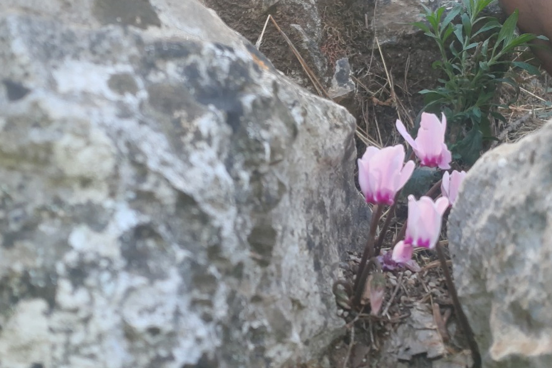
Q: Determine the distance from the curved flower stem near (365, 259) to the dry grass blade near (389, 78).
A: About 0.293 metres.
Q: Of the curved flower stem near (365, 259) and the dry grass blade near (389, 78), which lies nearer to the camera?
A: The curved flower stem.
